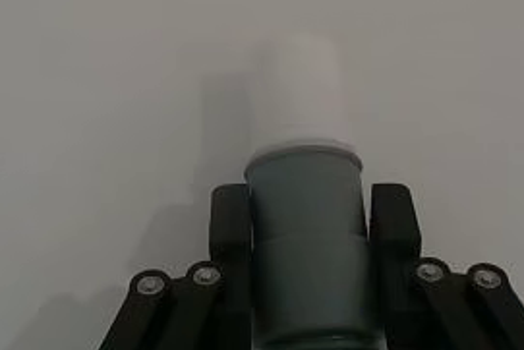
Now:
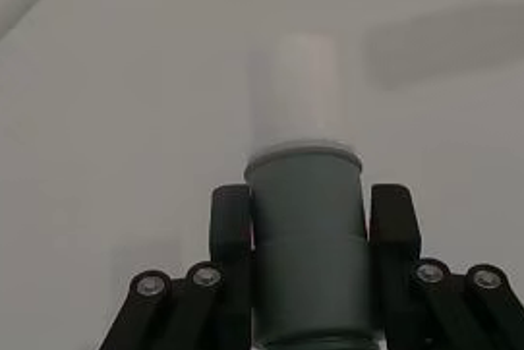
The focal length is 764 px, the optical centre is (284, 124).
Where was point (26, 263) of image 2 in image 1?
out of view
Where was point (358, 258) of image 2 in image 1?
on the gripper
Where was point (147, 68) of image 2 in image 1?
out of view
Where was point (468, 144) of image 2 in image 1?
out of view
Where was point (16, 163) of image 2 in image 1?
out of view
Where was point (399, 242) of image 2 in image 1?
on the gripper
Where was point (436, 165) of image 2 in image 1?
out of view
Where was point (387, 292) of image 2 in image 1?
on the gripper
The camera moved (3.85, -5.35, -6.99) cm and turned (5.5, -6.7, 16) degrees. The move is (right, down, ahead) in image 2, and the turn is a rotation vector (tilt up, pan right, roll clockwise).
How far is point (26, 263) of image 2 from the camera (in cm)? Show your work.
Match in image 1: out of view, so can't triangulate
Depth by eye: about 28.5 cm
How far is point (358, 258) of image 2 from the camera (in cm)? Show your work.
Match in image 1: it moves with the camera, so can't triangulate
Depth by eye: about 14.4 cm
